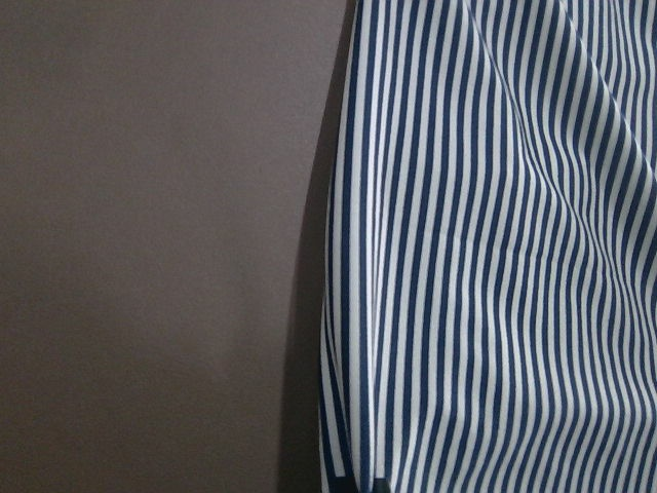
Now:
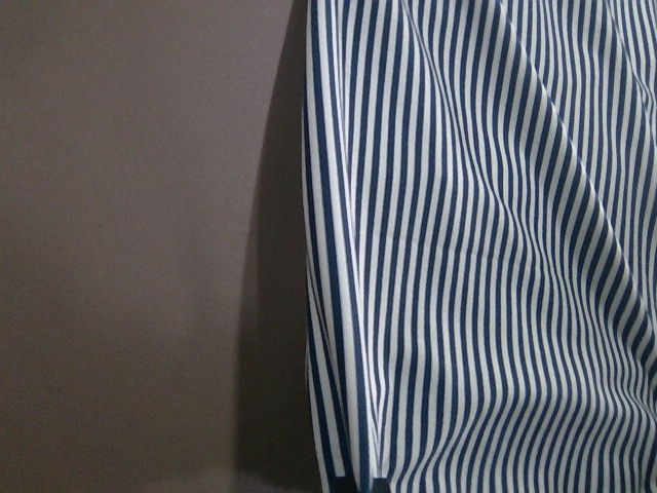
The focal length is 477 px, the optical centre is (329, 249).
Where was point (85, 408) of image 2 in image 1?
[131, 422]
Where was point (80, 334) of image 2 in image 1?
[125, 344]
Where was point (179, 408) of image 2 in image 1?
[226, 422]
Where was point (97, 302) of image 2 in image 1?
[142, 311]
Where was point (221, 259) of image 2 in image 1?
[267, 265]
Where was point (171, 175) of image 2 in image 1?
[216, 177]
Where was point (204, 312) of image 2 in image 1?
[251, 321]
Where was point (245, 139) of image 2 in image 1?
[291, 139]
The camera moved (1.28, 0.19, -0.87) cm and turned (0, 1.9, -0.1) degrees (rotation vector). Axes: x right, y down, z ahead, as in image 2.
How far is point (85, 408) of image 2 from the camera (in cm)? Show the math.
Match in image 1: (131, 422)
Lens distortion: small
Without the rotation = (131, 422) rotated by (0, -1.9, 0.1) degrees = (112, 424)
Shift in x = 112 - 85 = 27 px
Pixels from centre = 112 - 329 = -217 px
Depth = (focal length · move right - pixels from centre · move ahead) / shift = (477 · 1.28 - (-217) · (-0.87)) / 27 = (610.56 - 188.79) / 27 = 421.77 / 27 = 15.6 cm
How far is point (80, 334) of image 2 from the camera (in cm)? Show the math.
Match in image 1: (125, 344)
Lens distortion: small
Without the rotation = (125, 344) rotated by (0, -1.9, 0.1) degrees = (106, 345)
Shift in x = 106 - 80 = 26 px
Pixels from centre = 106 - 329 = -223 px
Depth = (focal length · move right - pixels from centre · move ahead) / shift = (477 · 1.28 - (-223) · (-0.87)) / 26 = (610.56 - 194.01) / 26 = 416.55 / 26 = 16.0 cm
